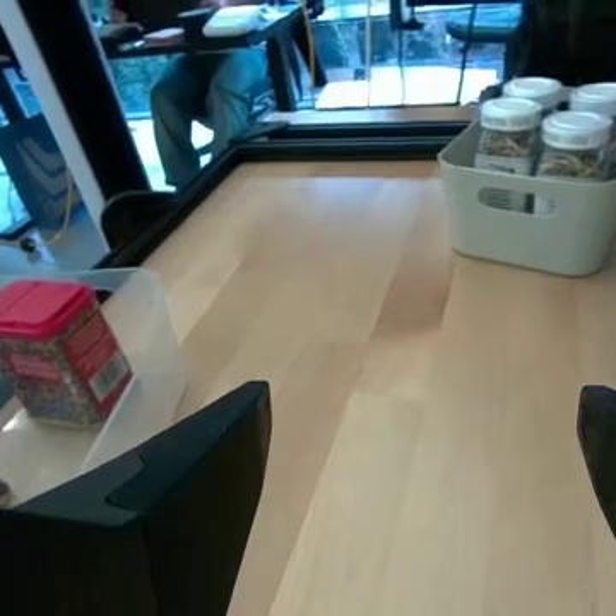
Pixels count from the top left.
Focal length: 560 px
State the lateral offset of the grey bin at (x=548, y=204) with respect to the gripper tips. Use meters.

0.12 m to the right

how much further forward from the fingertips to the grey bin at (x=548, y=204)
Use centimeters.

30 cm

